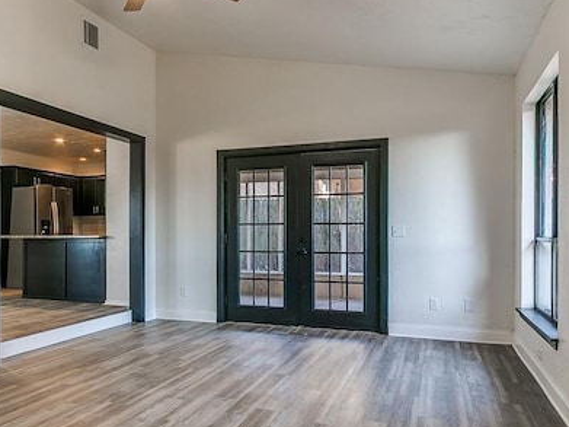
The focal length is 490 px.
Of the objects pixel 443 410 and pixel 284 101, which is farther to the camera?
pixel 284 101

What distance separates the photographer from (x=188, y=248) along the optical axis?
622 cm

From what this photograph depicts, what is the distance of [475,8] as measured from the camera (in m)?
3.69

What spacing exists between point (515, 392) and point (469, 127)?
109 inches

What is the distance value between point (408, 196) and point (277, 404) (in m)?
2.97

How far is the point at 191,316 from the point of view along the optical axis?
6174 mm

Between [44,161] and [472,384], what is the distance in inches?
367

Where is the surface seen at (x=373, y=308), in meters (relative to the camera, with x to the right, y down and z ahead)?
(0.97, 1.05, 5.50)

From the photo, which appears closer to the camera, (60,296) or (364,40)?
(364,40)

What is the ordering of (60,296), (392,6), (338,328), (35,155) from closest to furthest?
(392,6), (338,328), (60,296), (35,155)

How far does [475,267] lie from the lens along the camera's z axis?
5.20 metres

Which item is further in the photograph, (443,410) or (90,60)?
(90,60)

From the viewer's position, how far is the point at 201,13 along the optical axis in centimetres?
470

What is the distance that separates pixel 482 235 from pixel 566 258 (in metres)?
2.11

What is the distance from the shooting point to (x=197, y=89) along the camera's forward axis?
6243 mm

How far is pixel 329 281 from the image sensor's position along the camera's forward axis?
571cm

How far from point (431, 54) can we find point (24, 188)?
26.2 feet

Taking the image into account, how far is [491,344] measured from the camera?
504 centimetres

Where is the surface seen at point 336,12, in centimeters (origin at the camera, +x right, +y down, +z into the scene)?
(42, -167, 416)

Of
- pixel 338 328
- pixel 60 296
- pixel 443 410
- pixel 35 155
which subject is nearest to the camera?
pixel 443 410

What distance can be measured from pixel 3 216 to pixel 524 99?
9.23 metres

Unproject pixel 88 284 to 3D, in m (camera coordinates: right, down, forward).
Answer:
(-2.98, 1.08, 7.19)

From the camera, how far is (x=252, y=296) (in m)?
6.03
